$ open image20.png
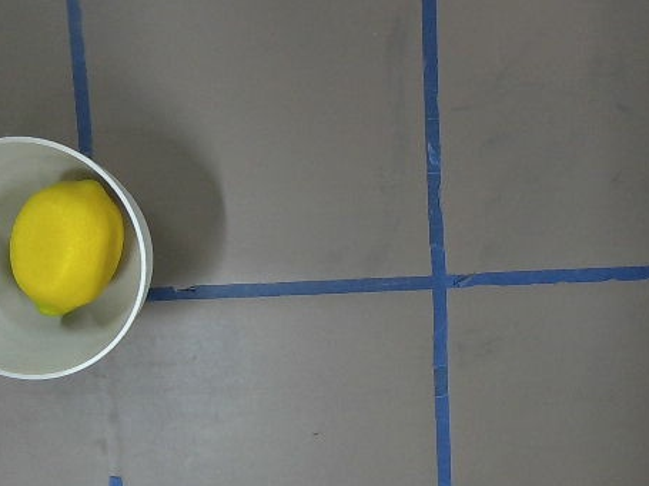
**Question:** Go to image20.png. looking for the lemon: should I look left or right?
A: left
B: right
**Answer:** A: left

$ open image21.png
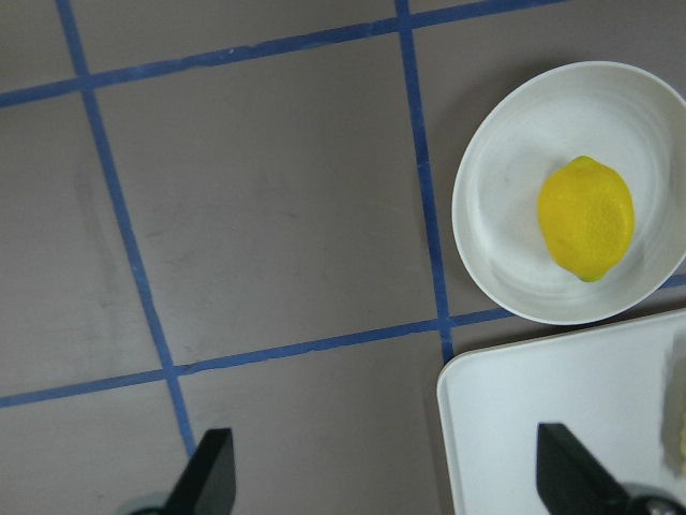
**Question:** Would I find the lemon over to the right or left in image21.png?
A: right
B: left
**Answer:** A: right

